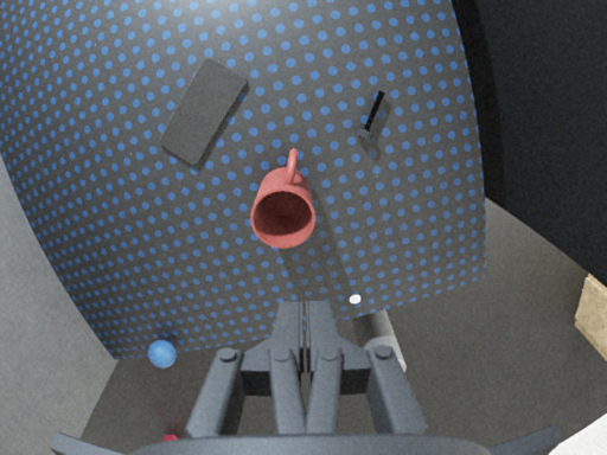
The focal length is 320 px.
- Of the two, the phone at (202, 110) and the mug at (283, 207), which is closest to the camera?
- the phone
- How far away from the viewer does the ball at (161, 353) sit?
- around 52.3cm
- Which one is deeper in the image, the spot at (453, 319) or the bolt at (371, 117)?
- the spot at (453, 319)
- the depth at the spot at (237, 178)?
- around 44.0cm
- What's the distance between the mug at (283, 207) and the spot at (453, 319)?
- around 126.8cm
